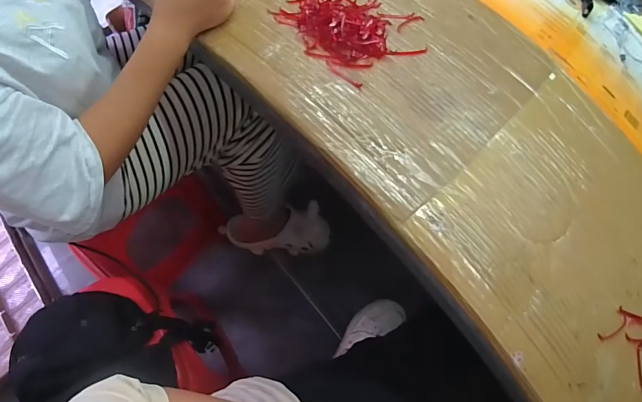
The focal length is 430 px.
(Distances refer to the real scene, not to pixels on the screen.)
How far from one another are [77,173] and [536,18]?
0.595m

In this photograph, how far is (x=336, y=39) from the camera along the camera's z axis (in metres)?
0.422

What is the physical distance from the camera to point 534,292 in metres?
0.330

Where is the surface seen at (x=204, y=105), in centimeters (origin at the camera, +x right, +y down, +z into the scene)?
(-17.1, -14.6, 61.4)

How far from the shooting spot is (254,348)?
3.549 ft

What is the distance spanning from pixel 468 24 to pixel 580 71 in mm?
159

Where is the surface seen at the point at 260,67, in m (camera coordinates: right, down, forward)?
(-0.057, -0.136, 0.415)

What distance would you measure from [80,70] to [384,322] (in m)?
0.719

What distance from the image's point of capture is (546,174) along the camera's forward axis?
0.380 meters

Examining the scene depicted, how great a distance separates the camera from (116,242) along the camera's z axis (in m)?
0.787

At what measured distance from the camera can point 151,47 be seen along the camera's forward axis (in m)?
0.398

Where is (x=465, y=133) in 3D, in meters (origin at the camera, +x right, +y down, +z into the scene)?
(0.141, -0.065, 0.392)

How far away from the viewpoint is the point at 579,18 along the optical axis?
0.497 m

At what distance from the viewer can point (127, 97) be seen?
0.399m

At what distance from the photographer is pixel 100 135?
39.7cm
